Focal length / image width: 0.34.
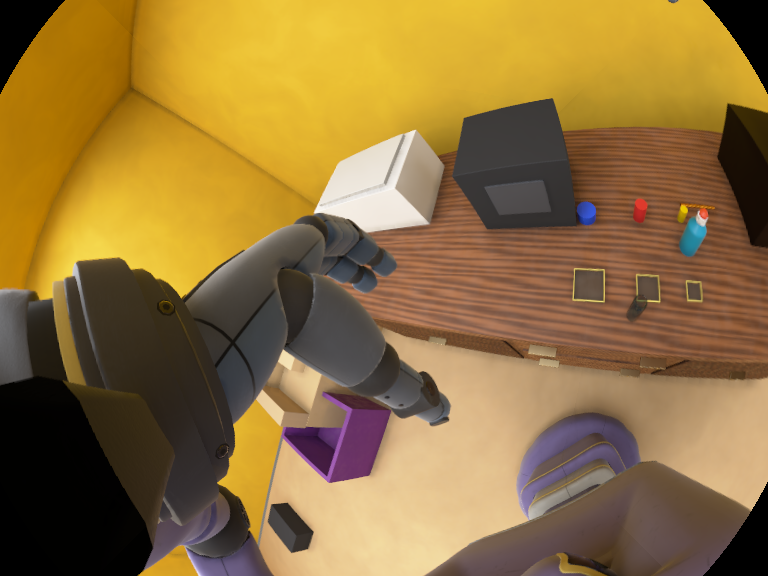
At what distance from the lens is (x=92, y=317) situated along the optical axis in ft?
0.067

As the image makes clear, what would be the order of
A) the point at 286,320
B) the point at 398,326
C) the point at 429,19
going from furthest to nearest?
the point at 398,326, the point at 429,19, the point at 286,320

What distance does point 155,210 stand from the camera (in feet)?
4.263

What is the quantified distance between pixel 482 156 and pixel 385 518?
6.223 ft

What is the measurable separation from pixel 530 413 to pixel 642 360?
27.90 inches

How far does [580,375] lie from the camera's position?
92.1cm

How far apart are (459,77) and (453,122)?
10.56 inches

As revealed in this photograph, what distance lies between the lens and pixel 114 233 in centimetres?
107.3

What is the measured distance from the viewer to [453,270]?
72.0cm

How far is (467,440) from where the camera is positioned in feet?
3.774

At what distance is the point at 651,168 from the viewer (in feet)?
1.246

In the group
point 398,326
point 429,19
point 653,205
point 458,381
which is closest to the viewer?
point 653,205

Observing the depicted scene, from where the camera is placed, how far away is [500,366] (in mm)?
1210

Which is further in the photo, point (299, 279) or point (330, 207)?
point (330, 207)

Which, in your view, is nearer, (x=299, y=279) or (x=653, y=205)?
(x=299, y=279)

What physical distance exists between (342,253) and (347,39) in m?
1.191

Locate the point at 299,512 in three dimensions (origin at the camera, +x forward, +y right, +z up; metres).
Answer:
(1.595, -0.746, -1.983)

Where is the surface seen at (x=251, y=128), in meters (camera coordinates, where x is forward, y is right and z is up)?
(1.409, -0.927, 1.116)

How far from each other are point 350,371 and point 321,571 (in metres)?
2.650

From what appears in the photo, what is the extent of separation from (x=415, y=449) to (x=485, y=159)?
4.830 ft

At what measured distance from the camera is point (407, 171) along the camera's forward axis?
0.749 meters

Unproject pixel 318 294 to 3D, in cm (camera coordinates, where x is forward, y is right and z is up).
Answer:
(7.3, -1.9, -0.2)

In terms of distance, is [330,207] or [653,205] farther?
[330,207]
